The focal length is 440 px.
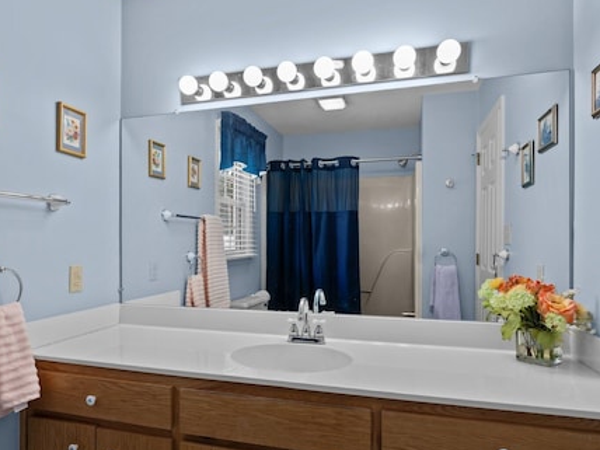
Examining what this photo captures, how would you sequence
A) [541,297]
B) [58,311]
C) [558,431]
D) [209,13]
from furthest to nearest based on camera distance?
[209,13] > [58,311] > [541,297] > [558,431]

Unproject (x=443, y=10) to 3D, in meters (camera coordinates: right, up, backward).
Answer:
(0.55, 0.82, -1.75)

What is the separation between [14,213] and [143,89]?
88 cm

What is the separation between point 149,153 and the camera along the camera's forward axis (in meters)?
2.06

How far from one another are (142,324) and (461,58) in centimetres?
176

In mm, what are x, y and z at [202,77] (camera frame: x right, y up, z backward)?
(-446, 668, -1998)

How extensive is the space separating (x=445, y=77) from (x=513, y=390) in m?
1.15

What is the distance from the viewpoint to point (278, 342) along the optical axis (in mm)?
1662

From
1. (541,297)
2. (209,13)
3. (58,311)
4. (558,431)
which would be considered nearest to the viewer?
(558,431)

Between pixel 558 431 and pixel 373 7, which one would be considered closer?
pixel 558 431

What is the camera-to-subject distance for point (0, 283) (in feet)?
4.79

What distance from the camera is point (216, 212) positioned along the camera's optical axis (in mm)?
1990

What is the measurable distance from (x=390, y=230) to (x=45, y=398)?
1417 mm

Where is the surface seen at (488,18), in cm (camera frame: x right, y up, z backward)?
(70, 77, -170)

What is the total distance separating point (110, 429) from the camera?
139cm

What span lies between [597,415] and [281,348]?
968 millimetres

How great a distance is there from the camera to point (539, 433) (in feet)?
3.49

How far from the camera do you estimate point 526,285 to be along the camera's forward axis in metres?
1.43

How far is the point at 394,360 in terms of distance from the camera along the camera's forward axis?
146 cm

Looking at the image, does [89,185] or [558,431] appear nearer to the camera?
[558,431]

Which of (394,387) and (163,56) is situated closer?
(394,387)

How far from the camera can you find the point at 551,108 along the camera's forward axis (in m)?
1.59

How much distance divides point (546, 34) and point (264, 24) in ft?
3.59
